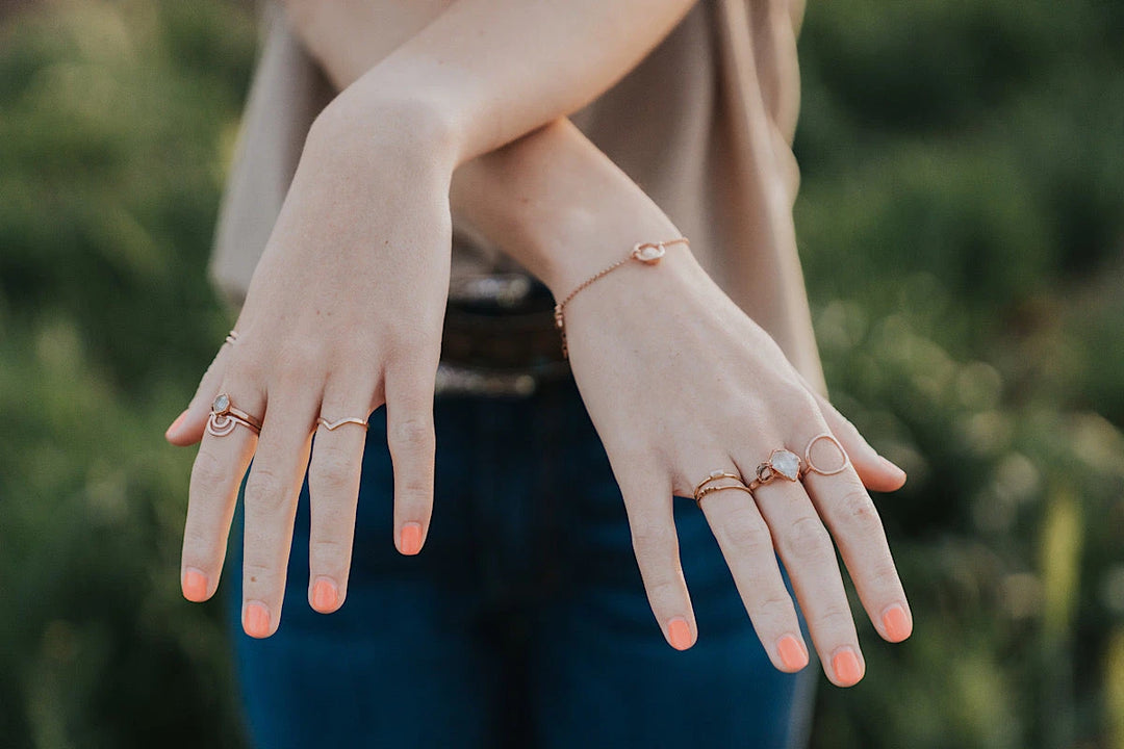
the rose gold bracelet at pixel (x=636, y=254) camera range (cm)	55.9
